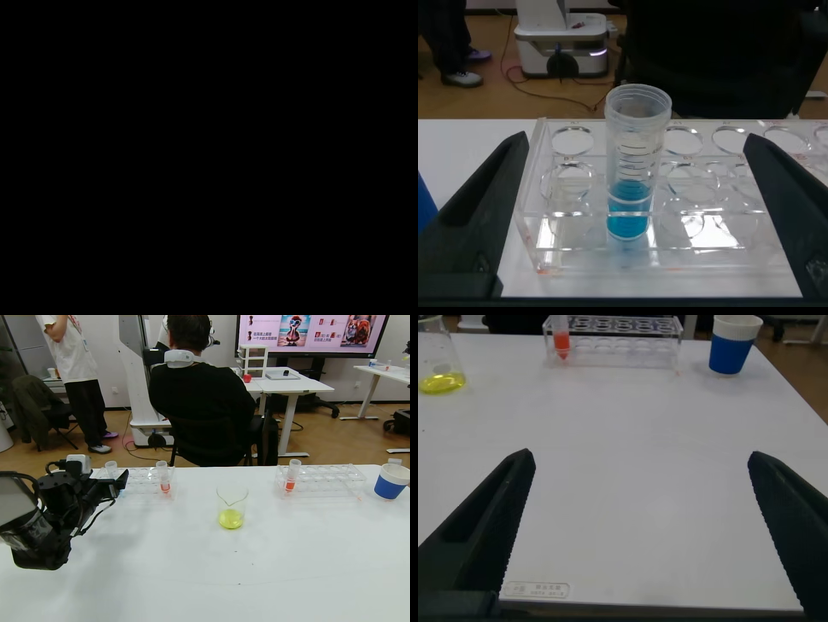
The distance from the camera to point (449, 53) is 64 in.
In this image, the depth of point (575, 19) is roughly 72 in.
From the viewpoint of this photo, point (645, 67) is 34 in away.
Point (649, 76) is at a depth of 34 in.
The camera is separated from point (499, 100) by 63 in.
